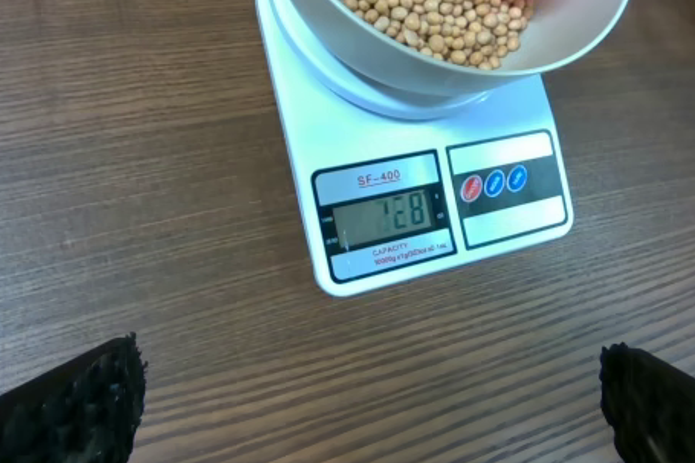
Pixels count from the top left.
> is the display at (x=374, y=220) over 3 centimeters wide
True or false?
False
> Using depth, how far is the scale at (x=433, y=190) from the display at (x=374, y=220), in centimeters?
About 3.5 centimeters
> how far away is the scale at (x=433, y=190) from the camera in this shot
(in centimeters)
About 25.7 centimeters
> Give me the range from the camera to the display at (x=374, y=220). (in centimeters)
About 24.6 centimeters
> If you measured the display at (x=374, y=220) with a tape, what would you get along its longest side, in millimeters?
About 50 millimeters
